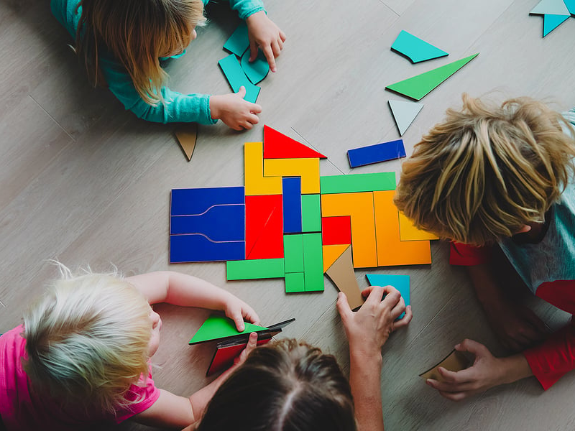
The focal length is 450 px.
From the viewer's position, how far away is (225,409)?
0.61 meters

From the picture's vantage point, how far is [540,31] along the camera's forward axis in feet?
3.55

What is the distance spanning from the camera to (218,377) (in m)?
0.98

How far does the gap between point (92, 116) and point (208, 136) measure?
0.94 ft

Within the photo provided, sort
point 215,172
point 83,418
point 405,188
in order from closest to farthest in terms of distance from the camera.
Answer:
point 405,188 < point 83,418 < point 215,172

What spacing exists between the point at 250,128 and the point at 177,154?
0.18m

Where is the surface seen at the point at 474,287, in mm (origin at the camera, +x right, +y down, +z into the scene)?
(416, 160, 998)

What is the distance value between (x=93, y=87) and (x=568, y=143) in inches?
39.7

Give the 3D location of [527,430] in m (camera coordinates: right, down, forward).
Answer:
(0.51, 0.45, 0.94)

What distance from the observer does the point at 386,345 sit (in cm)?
99

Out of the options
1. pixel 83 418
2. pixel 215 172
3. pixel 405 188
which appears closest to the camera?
pixel 405 188

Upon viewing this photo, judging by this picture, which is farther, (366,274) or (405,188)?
(366,274)

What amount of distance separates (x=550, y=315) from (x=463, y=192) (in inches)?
20.7

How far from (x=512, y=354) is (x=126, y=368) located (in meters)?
0.78

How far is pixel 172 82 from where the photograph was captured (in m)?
1.11

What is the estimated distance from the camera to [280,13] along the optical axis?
1.12 m

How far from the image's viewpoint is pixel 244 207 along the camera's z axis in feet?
3.39

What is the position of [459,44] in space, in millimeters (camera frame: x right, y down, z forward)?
(417, -413, 1089)

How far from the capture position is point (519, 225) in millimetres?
674

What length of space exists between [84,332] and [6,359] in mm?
240

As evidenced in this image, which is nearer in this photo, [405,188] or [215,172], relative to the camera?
[405,188]

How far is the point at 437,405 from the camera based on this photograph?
959 mm

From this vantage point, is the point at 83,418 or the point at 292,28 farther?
the point at 292,28
